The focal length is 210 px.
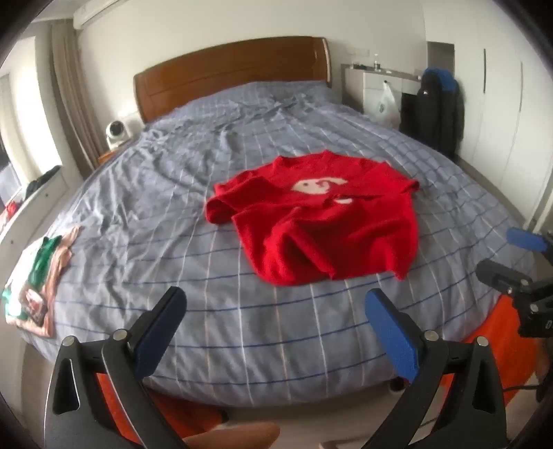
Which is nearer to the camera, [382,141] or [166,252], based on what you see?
[166,252]

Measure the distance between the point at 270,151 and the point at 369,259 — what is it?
0.448 meters

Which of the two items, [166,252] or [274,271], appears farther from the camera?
[166,252]

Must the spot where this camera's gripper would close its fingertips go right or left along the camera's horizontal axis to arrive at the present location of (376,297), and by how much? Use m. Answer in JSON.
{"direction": "right", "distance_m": 0.051}

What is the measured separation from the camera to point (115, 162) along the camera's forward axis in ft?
2.657

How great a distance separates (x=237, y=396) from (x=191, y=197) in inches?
16.08

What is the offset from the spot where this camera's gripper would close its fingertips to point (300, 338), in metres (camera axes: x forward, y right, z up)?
(0.101, 0.032, -0.097)

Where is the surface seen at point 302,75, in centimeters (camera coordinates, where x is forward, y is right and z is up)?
(146.0, 24.2, 130.4)

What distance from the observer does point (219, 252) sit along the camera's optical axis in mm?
326

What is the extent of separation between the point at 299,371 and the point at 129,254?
0.357m

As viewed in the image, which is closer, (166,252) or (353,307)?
(353,307)

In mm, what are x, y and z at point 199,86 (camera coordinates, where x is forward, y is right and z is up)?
(1402, -615, 1176)

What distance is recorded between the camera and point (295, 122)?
829 mm

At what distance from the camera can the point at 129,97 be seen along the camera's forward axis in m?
1.417

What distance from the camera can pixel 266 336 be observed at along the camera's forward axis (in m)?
0.235

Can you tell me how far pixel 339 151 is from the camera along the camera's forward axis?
0.555 m

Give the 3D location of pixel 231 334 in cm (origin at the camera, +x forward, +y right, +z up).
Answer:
(23.9, -5.3, -13.0)

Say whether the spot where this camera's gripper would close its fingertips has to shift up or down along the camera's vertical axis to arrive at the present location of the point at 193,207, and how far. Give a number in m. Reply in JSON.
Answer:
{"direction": "up", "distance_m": 0.080}

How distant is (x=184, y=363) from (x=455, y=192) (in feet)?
2.115

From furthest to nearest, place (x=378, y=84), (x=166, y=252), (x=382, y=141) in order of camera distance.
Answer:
(x=378, y=84) → (x=382, y=141) → (x=166, y=252)

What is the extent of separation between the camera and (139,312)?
25.4 centimetres

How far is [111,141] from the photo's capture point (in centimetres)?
148.4

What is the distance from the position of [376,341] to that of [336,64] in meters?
2.153

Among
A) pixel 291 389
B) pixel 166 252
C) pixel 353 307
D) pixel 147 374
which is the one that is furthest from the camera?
pixel 166 252

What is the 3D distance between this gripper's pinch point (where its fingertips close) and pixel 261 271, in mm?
157

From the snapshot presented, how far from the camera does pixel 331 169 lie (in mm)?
475

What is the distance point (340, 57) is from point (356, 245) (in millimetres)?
2059
